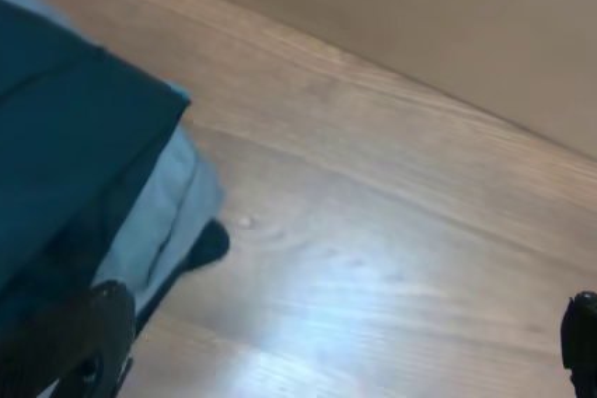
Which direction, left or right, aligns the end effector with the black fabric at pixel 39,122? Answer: left
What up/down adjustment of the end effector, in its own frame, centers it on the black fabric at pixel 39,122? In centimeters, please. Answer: 6.2 down
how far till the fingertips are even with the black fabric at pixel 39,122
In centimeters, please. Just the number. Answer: 24.5
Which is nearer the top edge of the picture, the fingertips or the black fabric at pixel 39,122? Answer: the black fabric at pixel 39,122
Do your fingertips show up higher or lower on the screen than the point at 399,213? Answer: lower
